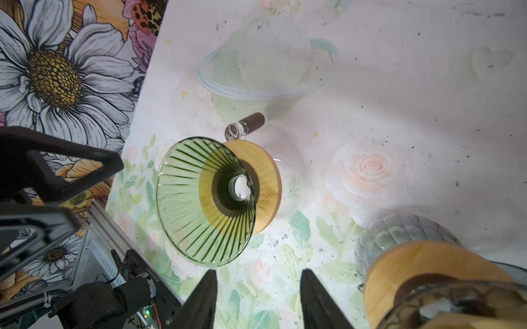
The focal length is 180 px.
what move, relative to the hand itself, reaches the round wooden collar @ 257,160 Right by 0cm, then up by 1cm, then forward by 11cm
